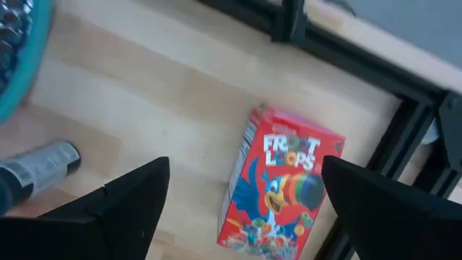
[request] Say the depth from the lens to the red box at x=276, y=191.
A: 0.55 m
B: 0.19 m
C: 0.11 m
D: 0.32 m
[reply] B
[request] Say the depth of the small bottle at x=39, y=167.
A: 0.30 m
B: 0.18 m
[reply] B
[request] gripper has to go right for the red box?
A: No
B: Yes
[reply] B
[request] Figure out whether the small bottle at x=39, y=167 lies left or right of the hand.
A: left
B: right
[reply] A
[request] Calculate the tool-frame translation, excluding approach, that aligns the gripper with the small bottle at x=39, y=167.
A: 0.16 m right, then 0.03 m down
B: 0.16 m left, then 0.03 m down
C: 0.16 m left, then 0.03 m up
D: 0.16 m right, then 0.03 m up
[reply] B
